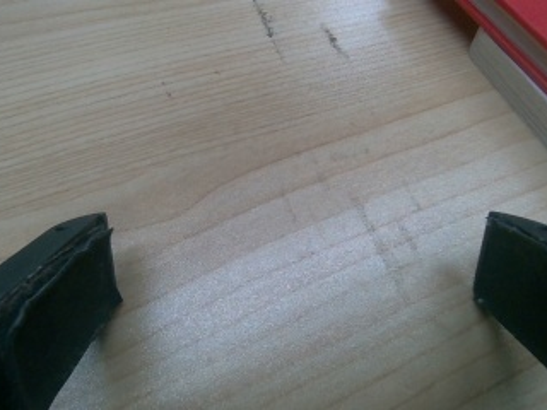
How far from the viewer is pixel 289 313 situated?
9.6cm

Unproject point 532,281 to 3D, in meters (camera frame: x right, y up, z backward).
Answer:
(0.049, -0.014, -0.072)

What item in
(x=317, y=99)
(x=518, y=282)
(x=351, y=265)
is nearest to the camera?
(x=518, y=282)

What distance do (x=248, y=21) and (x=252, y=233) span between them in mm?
88

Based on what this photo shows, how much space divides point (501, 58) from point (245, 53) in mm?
87

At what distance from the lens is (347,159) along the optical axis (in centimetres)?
11.7

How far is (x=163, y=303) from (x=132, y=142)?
0.176 feet

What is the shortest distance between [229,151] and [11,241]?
69 millimetres

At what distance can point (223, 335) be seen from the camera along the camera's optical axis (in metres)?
0.093

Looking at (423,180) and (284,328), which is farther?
(423,180)

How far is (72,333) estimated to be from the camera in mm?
69

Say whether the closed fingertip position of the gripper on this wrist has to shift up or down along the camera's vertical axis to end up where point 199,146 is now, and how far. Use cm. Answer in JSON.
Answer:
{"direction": "up", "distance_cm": 2.6}

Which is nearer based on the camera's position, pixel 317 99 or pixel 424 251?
pixel 424 251

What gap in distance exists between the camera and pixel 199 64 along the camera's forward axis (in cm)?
13.3

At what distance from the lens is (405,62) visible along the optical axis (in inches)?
5.36

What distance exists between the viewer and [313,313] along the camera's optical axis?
9.6 cm

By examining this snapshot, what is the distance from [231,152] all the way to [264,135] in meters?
0.012

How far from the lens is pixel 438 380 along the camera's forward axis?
0.297ft

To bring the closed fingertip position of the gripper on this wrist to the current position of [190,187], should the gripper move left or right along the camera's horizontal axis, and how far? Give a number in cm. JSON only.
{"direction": "left", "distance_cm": 2.9}

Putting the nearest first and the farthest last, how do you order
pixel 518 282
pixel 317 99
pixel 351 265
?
pixel 518 282, pixel 351 265, pixel 317 99

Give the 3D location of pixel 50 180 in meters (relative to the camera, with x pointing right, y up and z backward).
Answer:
(-0.069, 0.008, -0.111)

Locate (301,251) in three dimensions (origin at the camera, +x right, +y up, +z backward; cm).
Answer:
(0.8, -1.3, -10.4)

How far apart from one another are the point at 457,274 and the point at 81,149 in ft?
0.388

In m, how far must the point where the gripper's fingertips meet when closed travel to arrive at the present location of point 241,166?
0.024

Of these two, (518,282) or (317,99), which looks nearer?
(518,282)

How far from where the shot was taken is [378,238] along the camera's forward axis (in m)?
0.106

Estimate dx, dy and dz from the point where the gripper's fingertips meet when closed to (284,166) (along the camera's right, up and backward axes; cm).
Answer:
(-0.1, 1.9, -0.2)
